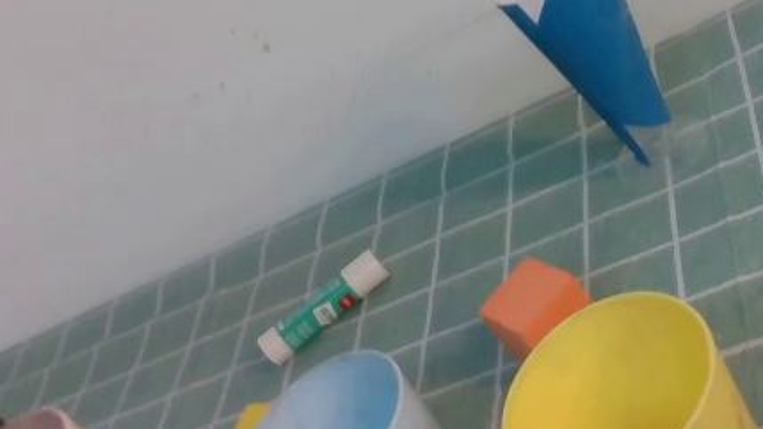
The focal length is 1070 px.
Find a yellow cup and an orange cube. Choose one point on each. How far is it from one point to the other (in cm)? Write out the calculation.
Yellow cup: pixel (626, 419), depth ≈ 35.3 cm
Orange cube: pixel (539, 294), depth ≈ 41.4 cm
Gap across the image ≈ 4.5 cm
Depth gap = 41.4 - 35.3 = 6.1 cm
Distance = √(gap across the image² + depth gap²) = √(4.5² + 6.1²) = 7.6 cm
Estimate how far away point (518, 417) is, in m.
0.328
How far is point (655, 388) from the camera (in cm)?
34.9
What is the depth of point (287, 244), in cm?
59.6
